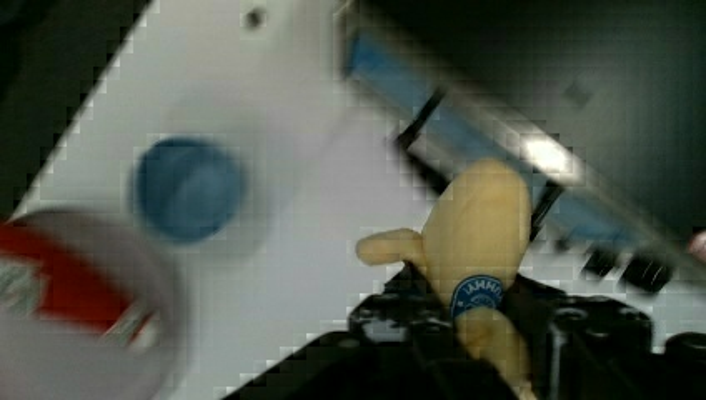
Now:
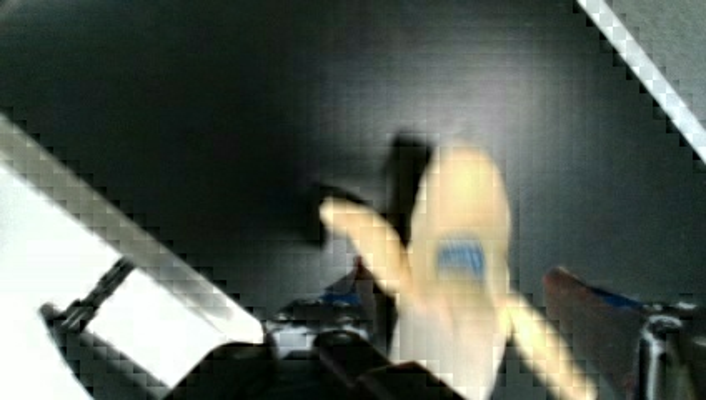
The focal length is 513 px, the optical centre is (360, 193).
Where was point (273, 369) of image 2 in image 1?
on the gripper
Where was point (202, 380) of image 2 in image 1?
on the gripper
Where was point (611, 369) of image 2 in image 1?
on the gripper
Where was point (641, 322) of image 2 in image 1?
on the gripper
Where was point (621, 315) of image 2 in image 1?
on the gripper
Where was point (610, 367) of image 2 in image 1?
on the gripper
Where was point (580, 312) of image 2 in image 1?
on the gripper
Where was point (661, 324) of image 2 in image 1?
on the gripper
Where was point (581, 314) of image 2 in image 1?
on the gripper
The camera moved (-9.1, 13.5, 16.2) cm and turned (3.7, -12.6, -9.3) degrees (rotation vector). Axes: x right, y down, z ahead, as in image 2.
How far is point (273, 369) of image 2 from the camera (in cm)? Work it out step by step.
In image 1: it moves with the camera, so can't triangulate
Estimated depth ≈ 10.5 cm
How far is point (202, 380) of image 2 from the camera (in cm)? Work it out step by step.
In image 1: it moves with the camera, so can't triangulate
Estimated depth ≈ 9.4 cm
